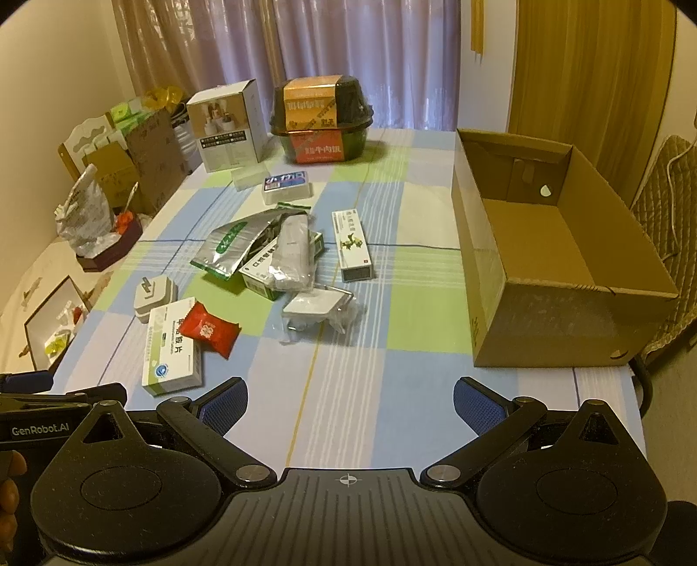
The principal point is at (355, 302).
Along the camera axes (x right, y down, z forward), how far is the silver foil pouch from the camera in each direction? Give signed values in cm. (-15.7, -7.8, 42.1)
Can you work out the 3D position of the white plug adapter relative to the camera? Please use x right, y down, z forward and give the numbers in cm. (-27.0, -0.9, 39.5)
Where would the red sachet be in the camera's coordinate system (x right, y down, z forward)? Give x, y, z in cm. (-15.8, 3.2, 34.7)
